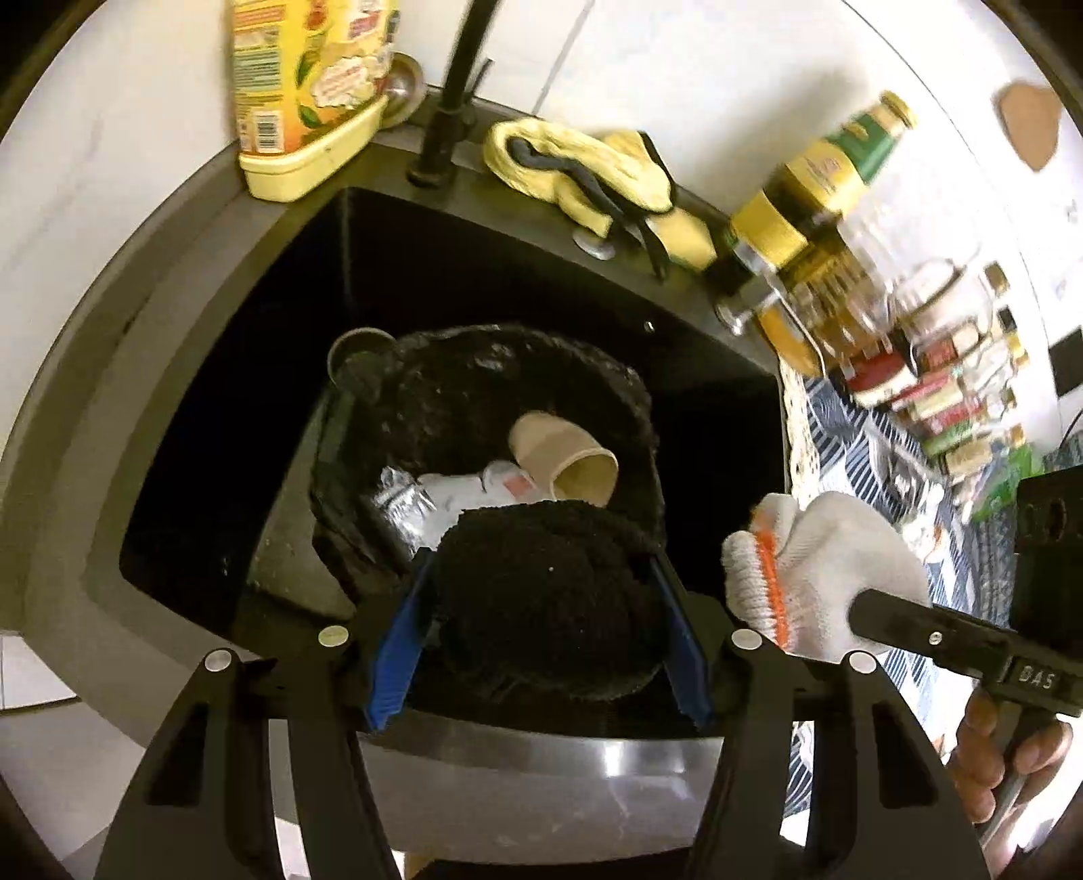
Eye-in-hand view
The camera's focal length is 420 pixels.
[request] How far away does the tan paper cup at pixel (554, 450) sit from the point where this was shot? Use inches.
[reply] It's about 12.8 in away.
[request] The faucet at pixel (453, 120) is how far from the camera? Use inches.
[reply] Looks like 8.7 in.
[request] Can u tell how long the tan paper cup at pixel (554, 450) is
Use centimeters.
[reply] My estimate is 10.4 cm.
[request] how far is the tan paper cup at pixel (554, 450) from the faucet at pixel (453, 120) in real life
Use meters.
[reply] Straight line: 0.263 m.
